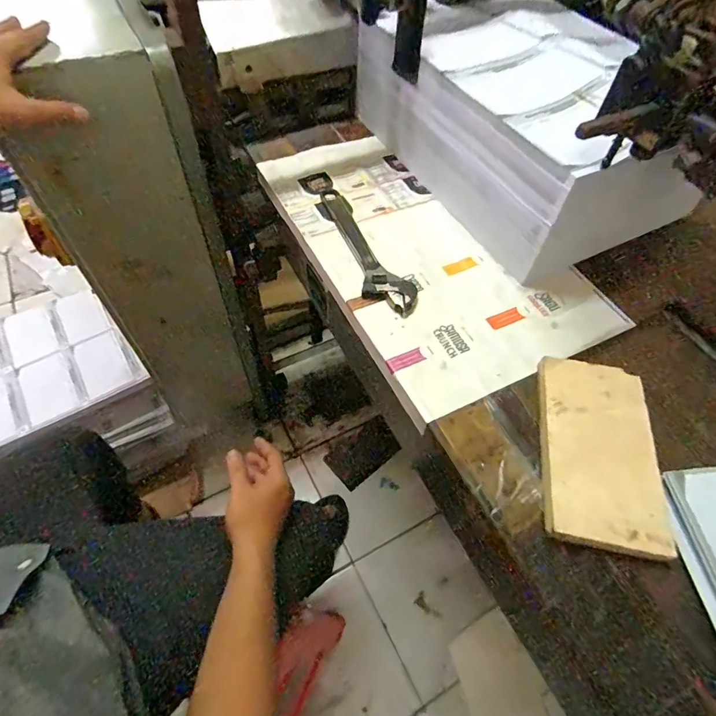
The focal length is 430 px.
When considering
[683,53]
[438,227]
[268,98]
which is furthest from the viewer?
[268,98]

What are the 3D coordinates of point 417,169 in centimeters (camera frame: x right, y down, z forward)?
(9.0, -28.4, 65.2)

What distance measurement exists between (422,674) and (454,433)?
27.22 inches

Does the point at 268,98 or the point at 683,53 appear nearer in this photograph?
the point at 683,53

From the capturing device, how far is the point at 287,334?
1.270 metres

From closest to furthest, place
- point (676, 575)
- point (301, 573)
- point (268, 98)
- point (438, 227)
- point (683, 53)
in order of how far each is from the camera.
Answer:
point (683, 53), point (676, 575), point (438, 227), point (268, 98), point (301, 573)

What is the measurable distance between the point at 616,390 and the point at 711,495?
114 millimetres

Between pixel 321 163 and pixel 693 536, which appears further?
pixel 321 163

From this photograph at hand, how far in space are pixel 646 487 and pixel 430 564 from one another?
70.1cm

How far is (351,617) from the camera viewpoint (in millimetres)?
921

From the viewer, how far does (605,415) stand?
42.3 cm

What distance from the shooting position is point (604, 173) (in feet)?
1.897

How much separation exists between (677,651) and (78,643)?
1.515 ft

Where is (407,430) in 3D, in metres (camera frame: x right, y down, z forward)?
(0.129, 0.188, 1.134)

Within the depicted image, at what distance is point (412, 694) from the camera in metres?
0.833

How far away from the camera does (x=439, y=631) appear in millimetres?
895

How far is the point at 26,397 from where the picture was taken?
81.3 cm

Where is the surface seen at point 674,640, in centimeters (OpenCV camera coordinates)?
(26.1, 23.3, 35.8)

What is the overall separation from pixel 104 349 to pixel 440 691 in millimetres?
947

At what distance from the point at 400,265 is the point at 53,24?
2.327 feet

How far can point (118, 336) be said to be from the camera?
89.4cm

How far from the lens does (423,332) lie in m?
0.495

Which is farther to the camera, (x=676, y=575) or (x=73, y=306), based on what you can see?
(x=73, y=306)
